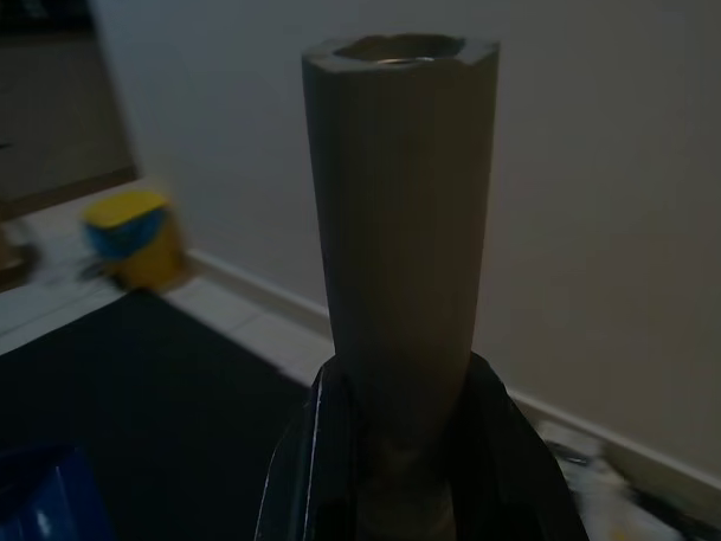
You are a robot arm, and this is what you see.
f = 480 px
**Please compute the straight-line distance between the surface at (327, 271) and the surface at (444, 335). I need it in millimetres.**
20 mm

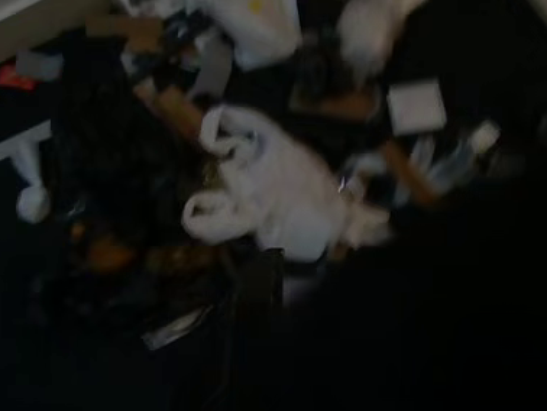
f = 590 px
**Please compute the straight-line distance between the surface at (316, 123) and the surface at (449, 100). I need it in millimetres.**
174 mm

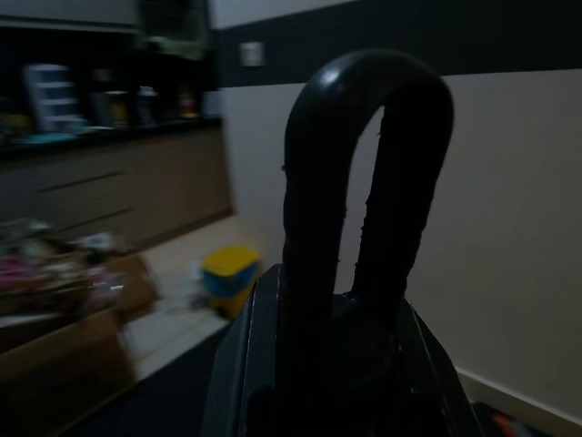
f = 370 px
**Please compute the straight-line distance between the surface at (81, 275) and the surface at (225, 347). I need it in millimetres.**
1489 mm

